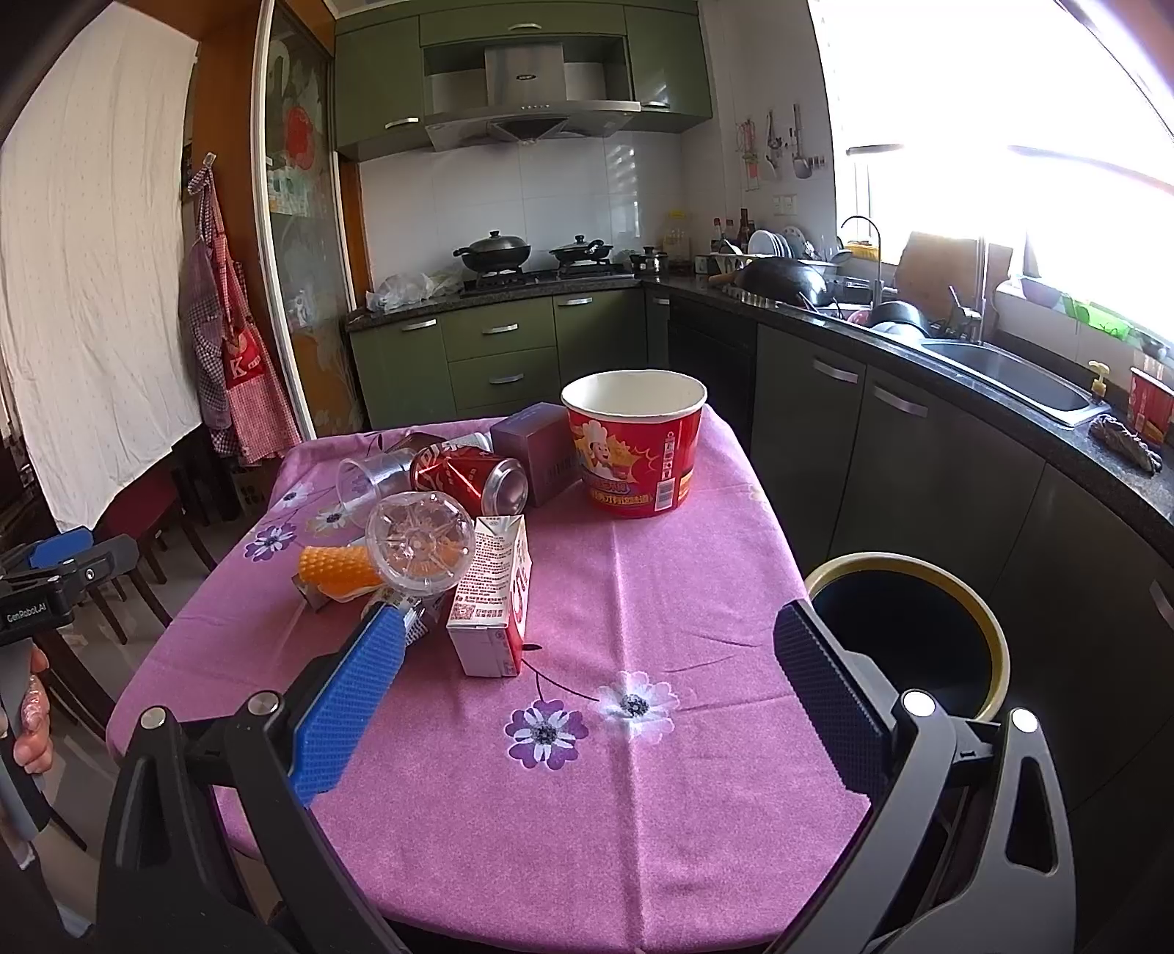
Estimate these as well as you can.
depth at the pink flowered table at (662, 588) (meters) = 0.334
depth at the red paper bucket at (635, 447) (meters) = 0.375
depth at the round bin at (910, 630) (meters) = 0.374
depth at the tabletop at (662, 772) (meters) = 0.207
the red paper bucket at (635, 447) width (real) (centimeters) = 10.9
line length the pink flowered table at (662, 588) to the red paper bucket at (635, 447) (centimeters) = 11.8
